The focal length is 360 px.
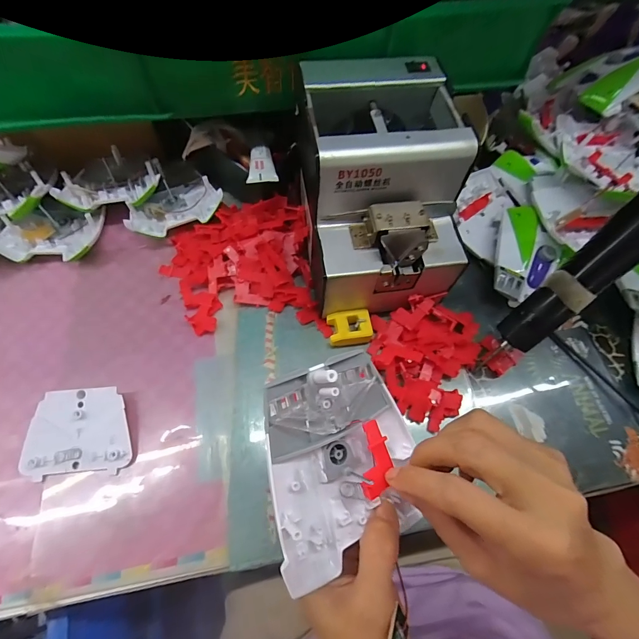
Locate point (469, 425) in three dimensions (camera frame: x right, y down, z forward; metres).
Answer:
(0.074, 0.052, 0.176)

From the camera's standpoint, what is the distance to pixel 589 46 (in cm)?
54.0

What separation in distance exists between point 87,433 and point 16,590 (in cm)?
10.8

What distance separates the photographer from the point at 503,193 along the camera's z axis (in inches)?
15.93

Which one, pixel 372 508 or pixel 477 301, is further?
pixel 477 301

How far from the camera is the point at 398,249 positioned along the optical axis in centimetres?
28.8

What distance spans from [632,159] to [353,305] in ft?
1.161

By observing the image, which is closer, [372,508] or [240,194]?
[372,508]

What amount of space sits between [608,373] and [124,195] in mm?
509

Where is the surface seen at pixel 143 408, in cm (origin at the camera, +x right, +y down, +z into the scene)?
(-15.4, 7.9, 31.2)

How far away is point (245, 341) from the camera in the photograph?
0.341 m

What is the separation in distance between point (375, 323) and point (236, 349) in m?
0.136

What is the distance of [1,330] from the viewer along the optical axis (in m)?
0.334

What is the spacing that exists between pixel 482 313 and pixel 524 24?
274mm

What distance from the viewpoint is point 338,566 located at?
19.5 centimetres

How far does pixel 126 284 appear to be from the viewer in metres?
0.363

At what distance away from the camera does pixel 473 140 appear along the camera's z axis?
0.264 metres

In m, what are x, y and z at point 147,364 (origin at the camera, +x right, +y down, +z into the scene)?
(-0.159, 0.042, 0.328)

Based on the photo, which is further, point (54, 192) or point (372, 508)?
point (54, 192)

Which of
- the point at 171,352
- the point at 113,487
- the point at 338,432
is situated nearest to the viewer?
the point at 338,432

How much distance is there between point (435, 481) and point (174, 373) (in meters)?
0.246

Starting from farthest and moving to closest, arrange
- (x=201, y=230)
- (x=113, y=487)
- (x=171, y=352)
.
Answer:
(x=201, y=230), (x=171, y=352), (x=113, y=487)

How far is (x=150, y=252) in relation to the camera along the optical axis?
0.379m
